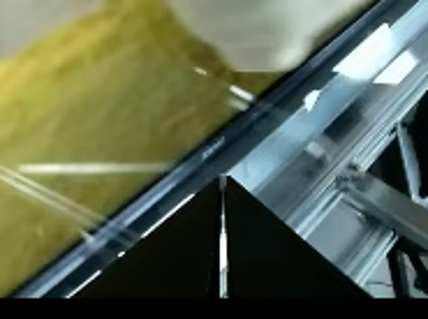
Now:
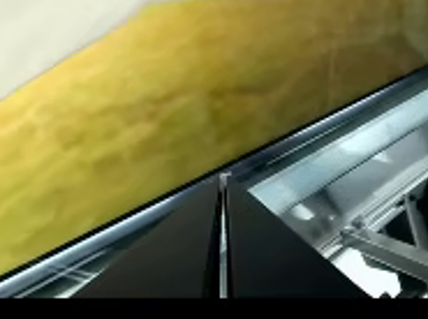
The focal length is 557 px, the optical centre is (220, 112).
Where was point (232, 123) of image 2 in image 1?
[227, 85]
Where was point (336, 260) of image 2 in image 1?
[332, 207]
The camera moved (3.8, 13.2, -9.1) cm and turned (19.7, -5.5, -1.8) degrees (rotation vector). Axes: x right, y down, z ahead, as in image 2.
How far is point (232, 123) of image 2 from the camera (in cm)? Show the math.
Match in image 1: (227, 85)
Lens distortion: small
With the camera's turn undone = (227, 85) rotated by (-19.7, 5.5, 1.8) degrees = (280, 283)
Parallax in y = 283 - 123 = 160 px
Pixels from centre = 283 - 112 = 171 px
Depth = (focal length × move down - pixels from centre × move ahead) / parallax = (557 × 13.2 - 171 × (-9.1)) / 160 = (7352.4 - (-1556.1)) / 160 = 8908.5 / 160 = 55.7 cm
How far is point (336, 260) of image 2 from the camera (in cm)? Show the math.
Match in image 1: (332, 207)
Lens distortion: small
With the camera's turn undone = (332, 207) rotated by (-19.7, 5.5, 1.8) degrees = (402, 437)
Parallax in y = 437 - 260 = 177 px
Pixels from centre = 437 - 112 = 325 px
Depth = (focal length × move down - pixels from centre × move ahead) / parallax = (557 × 13.2 - 325 × (-9.1)) / 177 = (7352.4 - (-2957.5)) / 177 = 10309.9 / 177 = 58.2 cm
